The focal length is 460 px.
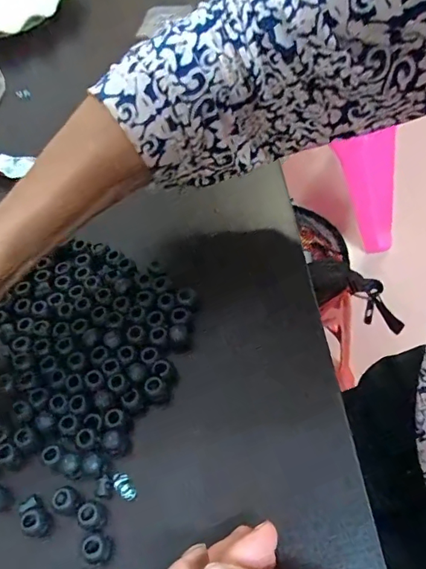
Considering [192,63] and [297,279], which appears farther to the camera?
[297,279]

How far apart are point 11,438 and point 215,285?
170 millimetres

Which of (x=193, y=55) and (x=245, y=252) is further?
(x=245, y=252)

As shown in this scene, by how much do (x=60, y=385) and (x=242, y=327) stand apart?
12.9cm

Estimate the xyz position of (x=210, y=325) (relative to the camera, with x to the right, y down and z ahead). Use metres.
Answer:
(-0.002, 0.029, 0.318)

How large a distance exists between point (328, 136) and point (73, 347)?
22.4cm

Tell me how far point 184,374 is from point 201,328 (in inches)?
1.34

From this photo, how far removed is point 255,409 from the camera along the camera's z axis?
0.293 metres

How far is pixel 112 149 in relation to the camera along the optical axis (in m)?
0.278

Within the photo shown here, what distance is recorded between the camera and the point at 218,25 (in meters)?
0.282

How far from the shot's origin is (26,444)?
10.82 inches

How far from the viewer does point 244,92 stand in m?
0.301

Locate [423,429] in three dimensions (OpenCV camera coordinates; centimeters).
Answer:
(15.7, 10.9, 33.6)

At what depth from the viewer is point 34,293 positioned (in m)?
0.346

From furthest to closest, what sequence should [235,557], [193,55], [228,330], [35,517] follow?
[228,330]
[193,55]
[35,517]
[235,557]

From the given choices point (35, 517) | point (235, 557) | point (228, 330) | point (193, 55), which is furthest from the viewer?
point (228, 330)

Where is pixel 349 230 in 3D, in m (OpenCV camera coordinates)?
(0.360, -0.137, 1.257)

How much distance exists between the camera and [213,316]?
0.320 m

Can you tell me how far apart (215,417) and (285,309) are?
0.088m

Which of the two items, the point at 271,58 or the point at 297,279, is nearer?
the point at 271,58

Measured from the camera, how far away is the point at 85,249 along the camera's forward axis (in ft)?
1.209

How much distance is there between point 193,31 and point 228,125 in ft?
0.184

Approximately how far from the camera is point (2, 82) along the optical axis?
0.539m
